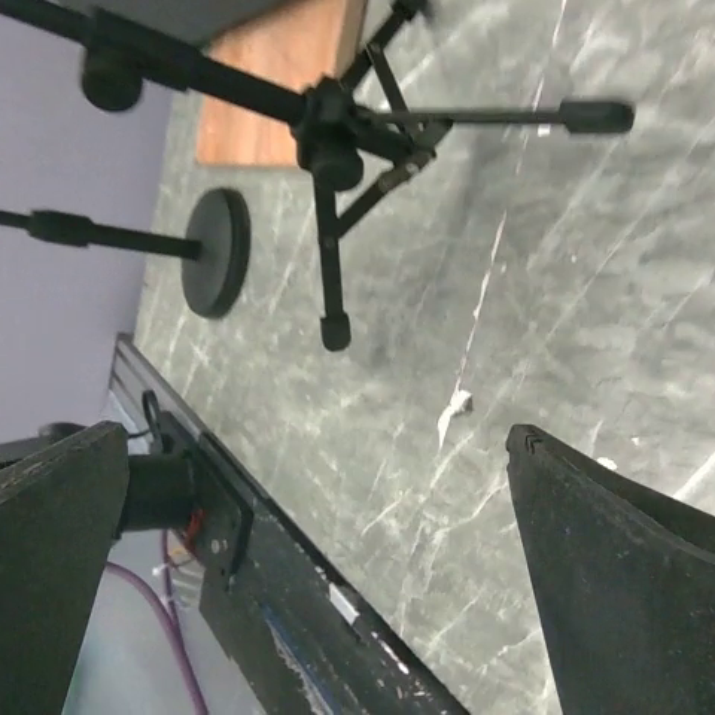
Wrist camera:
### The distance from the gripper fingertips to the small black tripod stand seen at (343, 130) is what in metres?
0.155 m.

